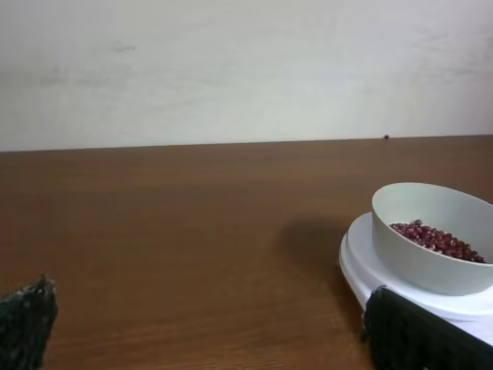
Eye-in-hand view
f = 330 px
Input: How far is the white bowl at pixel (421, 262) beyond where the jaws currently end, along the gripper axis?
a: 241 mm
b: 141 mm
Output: b
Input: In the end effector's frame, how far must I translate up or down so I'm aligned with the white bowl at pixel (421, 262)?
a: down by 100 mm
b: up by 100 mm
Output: a
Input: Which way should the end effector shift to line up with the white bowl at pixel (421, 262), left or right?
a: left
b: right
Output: b
